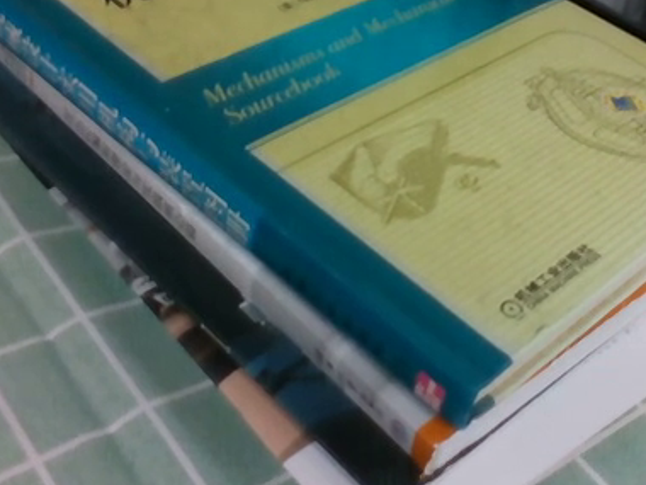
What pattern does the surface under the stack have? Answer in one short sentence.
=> It has a grid of pale lines on green.
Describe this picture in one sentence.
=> A slightly blurry close-up shows a stack of books, with a teal and yellow one on top, lying on a green surface with a grid of white lines.
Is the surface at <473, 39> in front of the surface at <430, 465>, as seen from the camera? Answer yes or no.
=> no
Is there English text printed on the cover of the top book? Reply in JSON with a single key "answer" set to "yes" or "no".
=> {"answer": "yes"}
